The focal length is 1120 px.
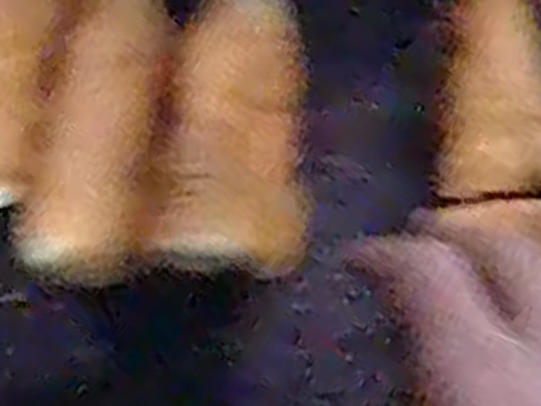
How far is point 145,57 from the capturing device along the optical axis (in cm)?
51.5

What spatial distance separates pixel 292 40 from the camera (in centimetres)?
55.7

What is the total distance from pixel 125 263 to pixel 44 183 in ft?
0.165

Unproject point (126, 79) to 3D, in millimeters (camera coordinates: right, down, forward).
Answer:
(-65, -56, 506)

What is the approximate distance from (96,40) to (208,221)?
9.9 centimetres

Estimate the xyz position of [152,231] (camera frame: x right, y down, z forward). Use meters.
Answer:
(-0.051, 0.012, 0.491)

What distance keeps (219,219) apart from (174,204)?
0.083ft

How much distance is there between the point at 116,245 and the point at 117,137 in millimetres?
48

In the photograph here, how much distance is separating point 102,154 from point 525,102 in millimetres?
205

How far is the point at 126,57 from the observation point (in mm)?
513

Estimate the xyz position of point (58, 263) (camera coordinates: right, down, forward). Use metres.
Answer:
(-0.090, 0.026, 0.477)

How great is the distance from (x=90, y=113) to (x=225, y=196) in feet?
0.235

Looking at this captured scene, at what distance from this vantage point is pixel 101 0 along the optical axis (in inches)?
20.64

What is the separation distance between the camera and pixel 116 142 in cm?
49.4

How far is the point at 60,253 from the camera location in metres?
0.476

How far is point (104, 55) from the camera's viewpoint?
20.07 inches

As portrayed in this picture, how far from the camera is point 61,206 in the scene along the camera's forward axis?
0.484 meters

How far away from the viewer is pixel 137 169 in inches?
19.37
